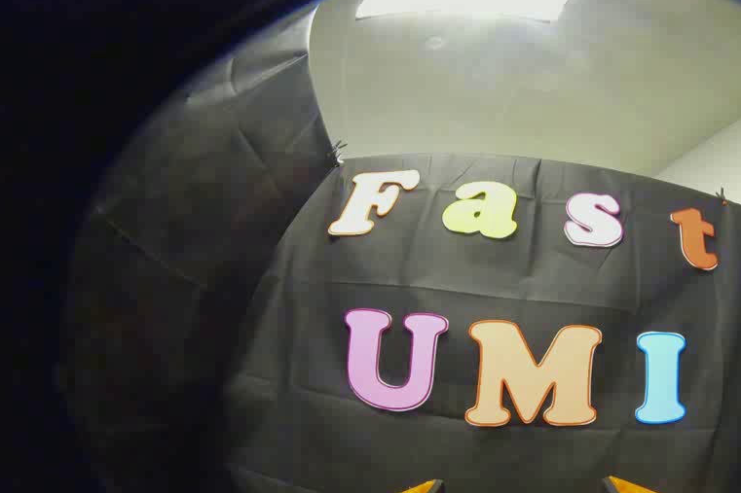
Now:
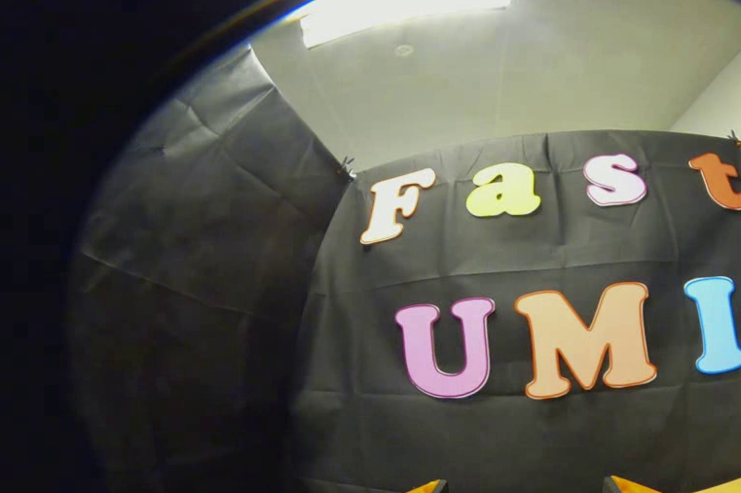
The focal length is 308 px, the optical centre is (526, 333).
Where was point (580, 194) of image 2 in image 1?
[557, 228]
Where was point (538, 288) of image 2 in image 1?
[496, 316]
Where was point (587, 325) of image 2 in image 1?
[537, 361]
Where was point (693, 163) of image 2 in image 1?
[674, 217]
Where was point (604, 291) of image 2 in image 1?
[559, 330]
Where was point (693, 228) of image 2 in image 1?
[659, 281]
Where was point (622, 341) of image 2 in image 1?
[568, 382]
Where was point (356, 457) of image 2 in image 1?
[284, 454]
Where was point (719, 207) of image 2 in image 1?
[687, 264]
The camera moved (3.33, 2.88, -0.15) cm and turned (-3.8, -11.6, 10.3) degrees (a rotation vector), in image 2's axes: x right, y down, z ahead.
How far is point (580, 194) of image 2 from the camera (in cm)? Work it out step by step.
In image 1: (557, 228)
Lens distortion: too large to triangulate
Estimated depth ≈ 79.8 cm
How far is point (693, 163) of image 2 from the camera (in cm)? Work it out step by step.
In image 1: (674, 217)
Lens distortion: too large to triangulate
Estimated depth ≈ 72.7 cm
